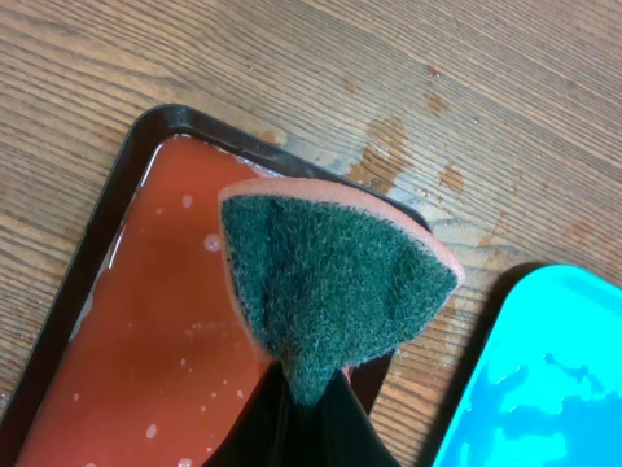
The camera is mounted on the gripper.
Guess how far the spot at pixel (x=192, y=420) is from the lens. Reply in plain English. The spot at pixel (x=192, y=420) appears at a camera distance of 264mm.
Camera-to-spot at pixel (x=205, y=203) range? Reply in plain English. The z-distance from the camera to the spot at pixel (x=205, y=203) is 264mm.
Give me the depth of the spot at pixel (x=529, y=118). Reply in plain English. The distance between the lens and the spot at pixel (x=529, y=118) is 314mm.
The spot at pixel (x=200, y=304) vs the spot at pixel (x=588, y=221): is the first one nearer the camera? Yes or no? yes
